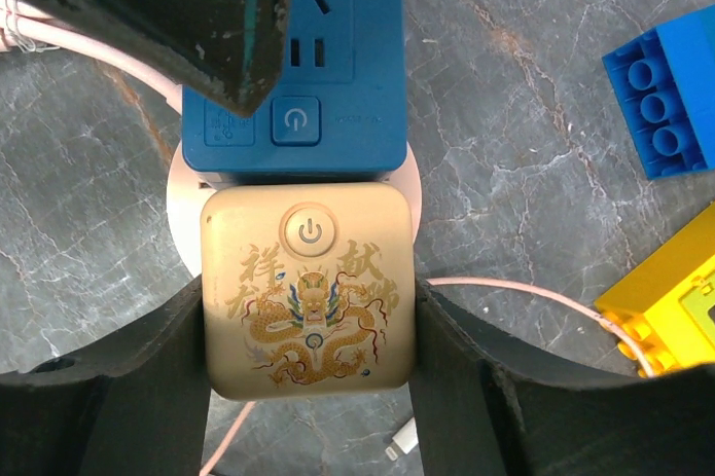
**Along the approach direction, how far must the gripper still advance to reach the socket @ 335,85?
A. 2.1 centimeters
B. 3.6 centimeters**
A.

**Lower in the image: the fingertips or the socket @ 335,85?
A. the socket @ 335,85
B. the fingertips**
B.

